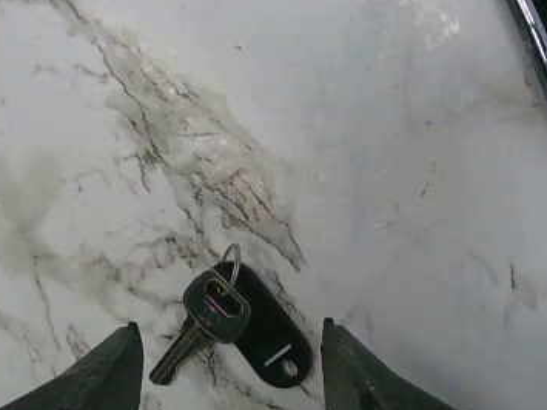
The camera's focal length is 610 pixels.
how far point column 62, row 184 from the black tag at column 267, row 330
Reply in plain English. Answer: Around 98 mm.
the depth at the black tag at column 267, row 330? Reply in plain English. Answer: 202 mm or so.
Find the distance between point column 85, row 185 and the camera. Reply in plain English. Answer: Roughly 227 mm.
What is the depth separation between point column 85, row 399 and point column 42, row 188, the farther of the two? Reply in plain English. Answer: The gap is 131 mm.
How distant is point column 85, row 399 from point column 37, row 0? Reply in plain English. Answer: 177 mm
